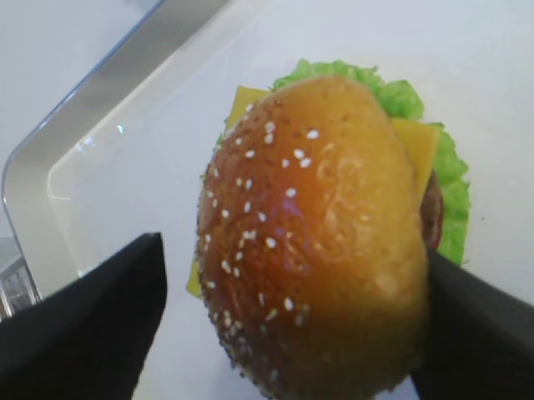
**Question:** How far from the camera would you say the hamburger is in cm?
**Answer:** 8.2 centimetres

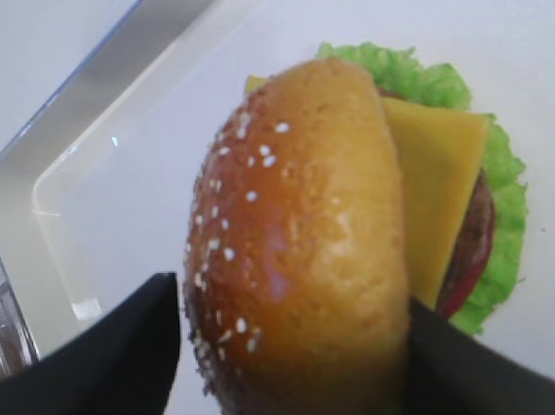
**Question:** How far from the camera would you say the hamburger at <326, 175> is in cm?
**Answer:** 8.6 centimetres

